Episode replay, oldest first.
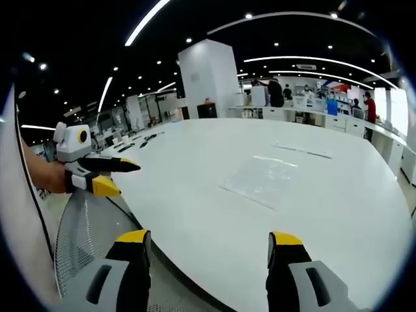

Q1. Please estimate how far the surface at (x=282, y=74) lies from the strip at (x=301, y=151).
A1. approximately 717 centimetres

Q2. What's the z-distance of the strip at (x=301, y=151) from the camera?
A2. approximately 48 centimetres

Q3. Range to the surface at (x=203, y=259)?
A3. approximately 19 centimetres

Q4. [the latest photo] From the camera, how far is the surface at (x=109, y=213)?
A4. approximately 24 centimetres

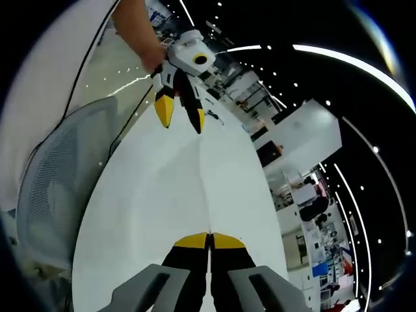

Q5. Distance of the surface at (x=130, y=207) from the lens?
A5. approximately 32 centimetres

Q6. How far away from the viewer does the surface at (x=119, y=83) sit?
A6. approximately 201 centimetres

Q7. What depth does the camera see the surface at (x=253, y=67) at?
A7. approximately 491 centimetres

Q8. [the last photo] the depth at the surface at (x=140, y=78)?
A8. approximately 261 centimetres

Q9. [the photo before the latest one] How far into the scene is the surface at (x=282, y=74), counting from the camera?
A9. approximately 497 centimetres

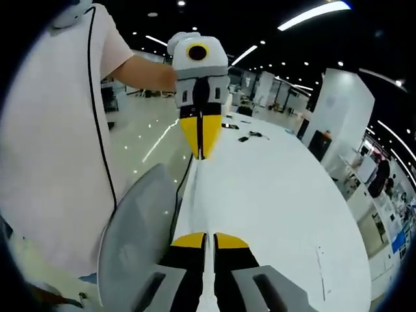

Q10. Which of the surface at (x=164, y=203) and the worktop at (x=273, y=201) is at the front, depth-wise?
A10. the surface at (x=164, y=203)

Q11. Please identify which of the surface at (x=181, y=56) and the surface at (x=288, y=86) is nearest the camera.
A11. the surface at (x=181, y=56)

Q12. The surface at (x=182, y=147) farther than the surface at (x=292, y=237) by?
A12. approximately 233 centimetres

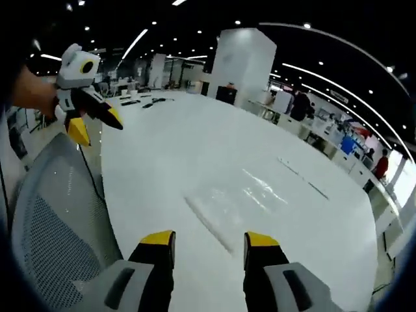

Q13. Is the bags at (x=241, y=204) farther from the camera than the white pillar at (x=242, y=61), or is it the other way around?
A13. the white pillar

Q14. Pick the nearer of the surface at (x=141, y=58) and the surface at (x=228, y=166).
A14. the surface at (x=228, y=166)

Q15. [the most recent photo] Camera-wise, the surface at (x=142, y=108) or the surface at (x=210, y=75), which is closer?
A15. the surface at (x=142, y=108)

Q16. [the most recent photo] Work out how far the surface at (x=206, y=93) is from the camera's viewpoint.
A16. approximately 324 centimetres

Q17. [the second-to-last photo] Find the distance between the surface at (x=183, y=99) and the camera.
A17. approximately 16 centimetres

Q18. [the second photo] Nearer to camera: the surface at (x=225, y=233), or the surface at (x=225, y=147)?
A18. the surface at (x=225, y=233)

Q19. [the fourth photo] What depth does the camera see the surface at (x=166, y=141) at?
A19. approximately 47 centimetres

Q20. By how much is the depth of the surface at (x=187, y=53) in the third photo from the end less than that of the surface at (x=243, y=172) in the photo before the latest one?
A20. 51 centimetres

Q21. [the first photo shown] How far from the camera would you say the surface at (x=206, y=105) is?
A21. approximately 273 centimetres

